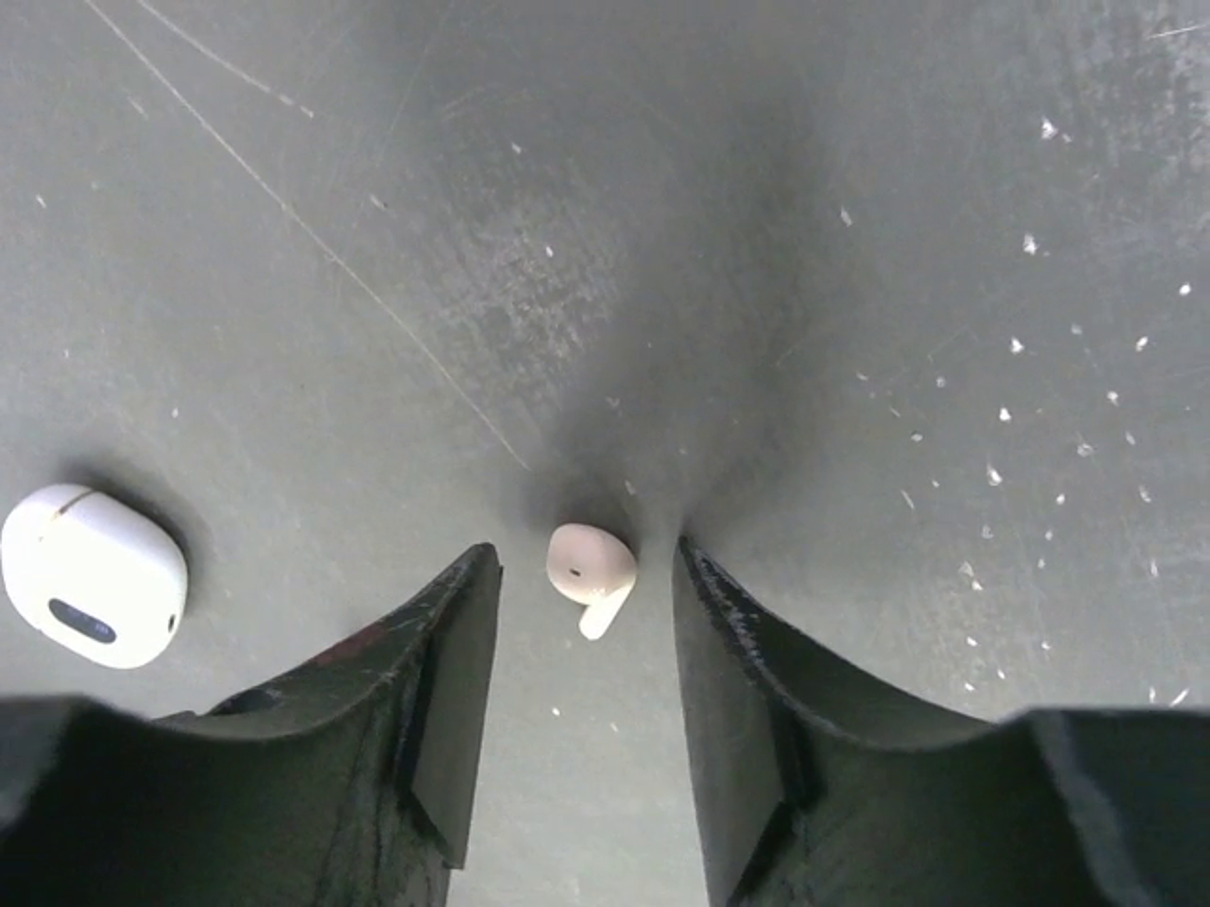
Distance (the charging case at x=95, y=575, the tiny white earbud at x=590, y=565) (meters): 0.129
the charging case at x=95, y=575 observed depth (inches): 7.1
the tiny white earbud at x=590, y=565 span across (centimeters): 1.6
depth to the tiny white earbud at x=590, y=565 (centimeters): 14.4
